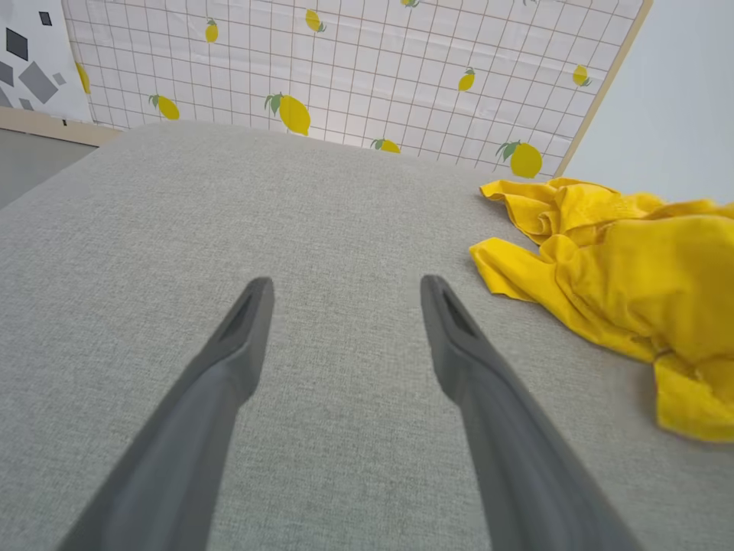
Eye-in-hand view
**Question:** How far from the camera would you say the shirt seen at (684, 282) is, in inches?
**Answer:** About 8.4 in.

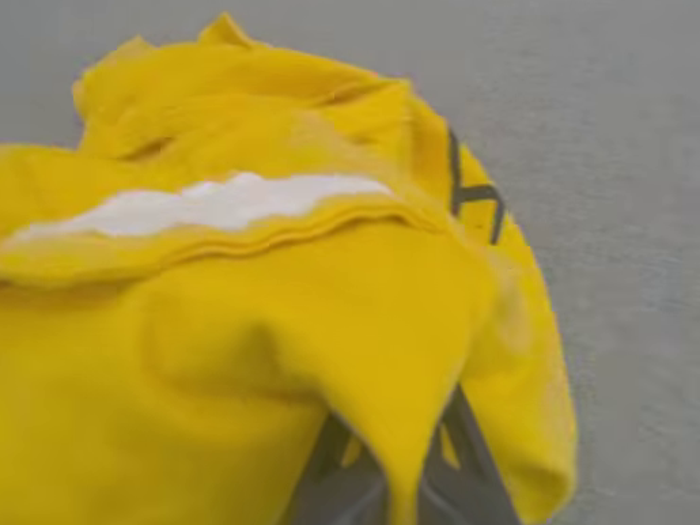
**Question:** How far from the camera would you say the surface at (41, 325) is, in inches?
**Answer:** About 4.7 in.

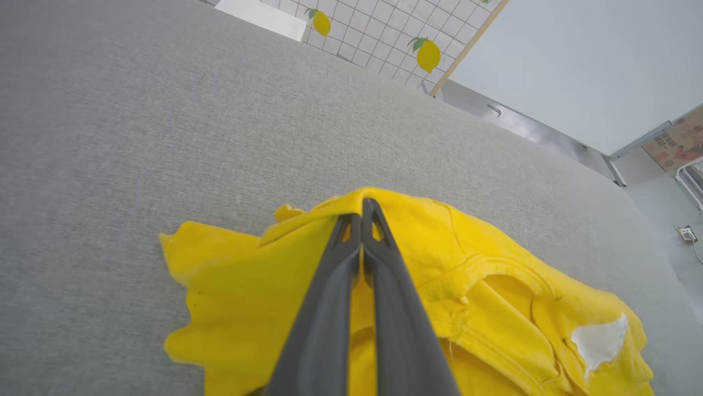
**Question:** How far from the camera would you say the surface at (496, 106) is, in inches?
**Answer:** About 46.3 in.

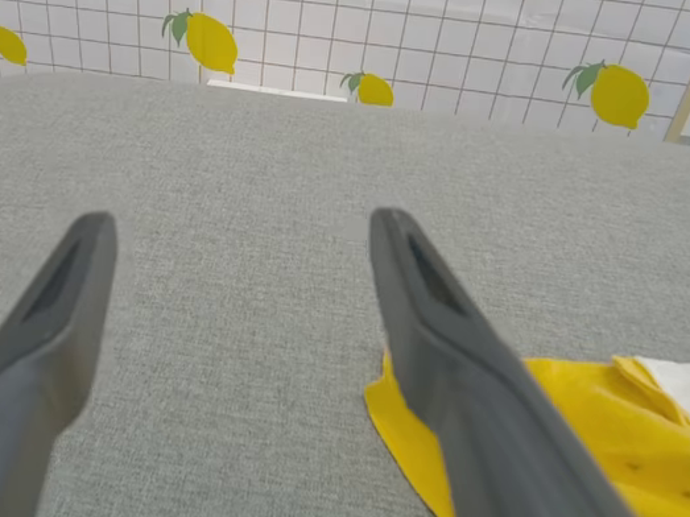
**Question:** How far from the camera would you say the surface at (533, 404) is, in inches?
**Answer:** About 3.0 in.

